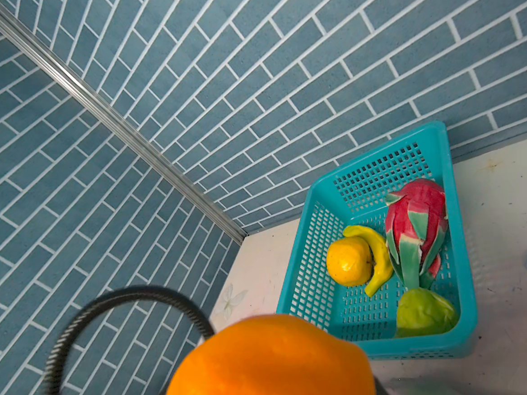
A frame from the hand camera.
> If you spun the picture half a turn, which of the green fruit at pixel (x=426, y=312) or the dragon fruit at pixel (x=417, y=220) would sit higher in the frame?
the green fruit
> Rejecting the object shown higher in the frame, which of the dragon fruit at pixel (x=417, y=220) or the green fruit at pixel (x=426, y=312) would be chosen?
the green fruit
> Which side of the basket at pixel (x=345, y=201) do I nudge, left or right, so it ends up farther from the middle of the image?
left
